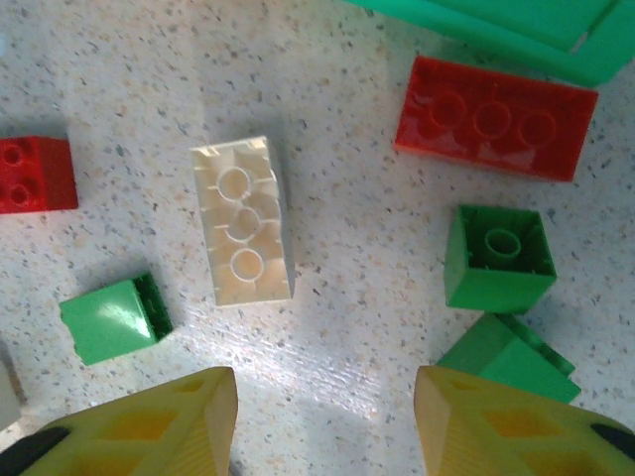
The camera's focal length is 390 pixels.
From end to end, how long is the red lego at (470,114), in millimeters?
64 mm
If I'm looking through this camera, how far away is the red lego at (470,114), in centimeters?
13.8 cm
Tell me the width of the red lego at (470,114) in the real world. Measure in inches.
1.2 in
